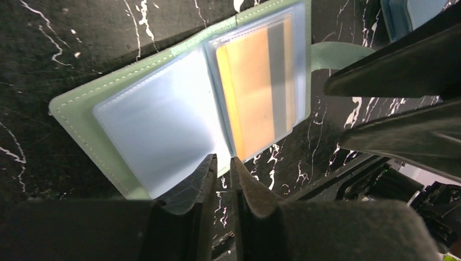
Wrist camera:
- Which one's closer to the fingers, the blue wallet near x=407, y=13 or the green cover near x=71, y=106?
- The green cover.
